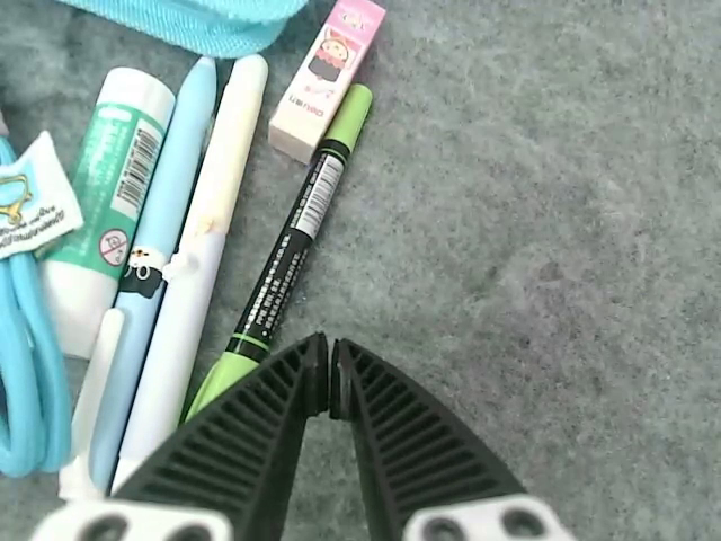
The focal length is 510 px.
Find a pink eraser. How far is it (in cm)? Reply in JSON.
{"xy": [304, 113], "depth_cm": 16.0}
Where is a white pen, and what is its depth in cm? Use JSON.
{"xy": [192, 271], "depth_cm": 14.3}
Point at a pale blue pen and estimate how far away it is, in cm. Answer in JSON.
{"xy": [171, 186], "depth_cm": 14.8}
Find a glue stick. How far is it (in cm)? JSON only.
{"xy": [83, 267], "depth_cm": 13.0}
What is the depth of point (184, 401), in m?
0.143
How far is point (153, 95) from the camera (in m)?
0.148
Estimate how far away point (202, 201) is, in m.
0.149
